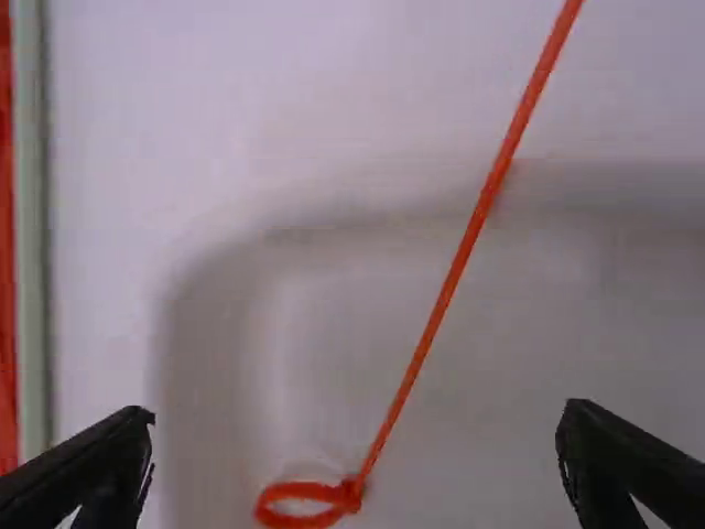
approach-axis distance from the jaw tips to the thin red strap at [344, 496]: 35 millimeters
TCP correction for the thin red strap at [344, 496]: left 4 millimeters, then down 71 millimeters
